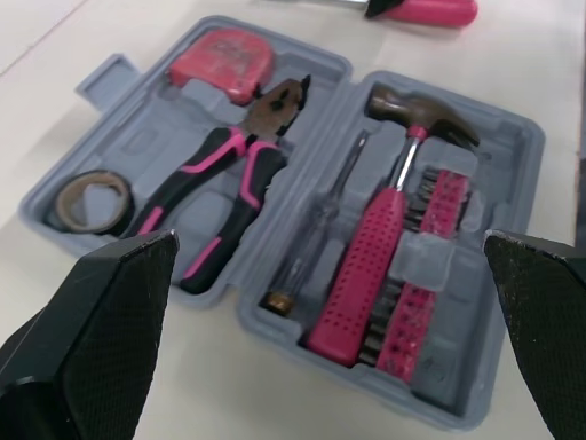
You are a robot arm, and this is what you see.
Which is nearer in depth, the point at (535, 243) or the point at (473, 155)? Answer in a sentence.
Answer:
The point at (535, 243) is the nearer one.
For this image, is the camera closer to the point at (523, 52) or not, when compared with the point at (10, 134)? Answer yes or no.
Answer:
no
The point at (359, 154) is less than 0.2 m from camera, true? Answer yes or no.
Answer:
no
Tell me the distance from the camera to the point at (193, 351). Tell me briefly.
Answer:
About 0.211 m.
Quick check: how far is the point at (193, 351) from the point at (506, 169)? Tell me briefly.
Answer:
Looks like 0.209 m.
